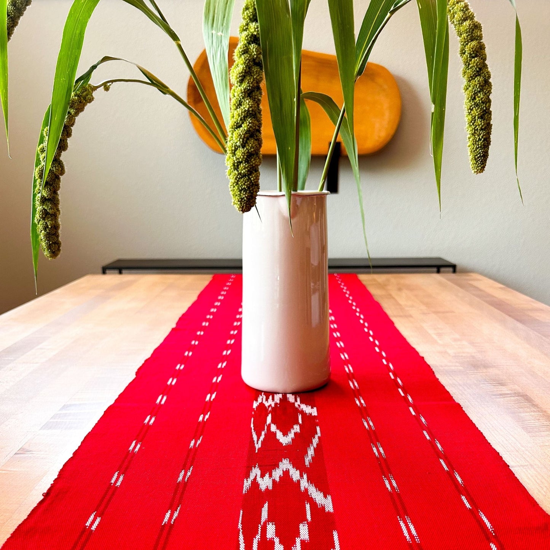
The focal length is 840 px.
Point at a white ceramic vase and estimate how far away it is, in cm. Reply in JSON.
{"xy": [286, 293], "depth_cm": 100.3}
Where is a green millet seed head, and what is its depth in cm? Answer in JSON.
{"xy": [54, 178], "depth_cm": 88.1}
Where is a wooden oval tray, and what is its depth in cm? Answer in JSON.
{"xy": [327, 82], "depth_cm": 251.7}
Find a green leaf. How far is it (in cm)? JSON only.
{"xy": [34, 203], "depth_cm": 89.8}
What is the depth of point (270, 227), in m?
1.00
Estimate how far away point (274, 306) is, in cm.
100.9
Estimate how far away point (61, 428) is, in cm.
94.4
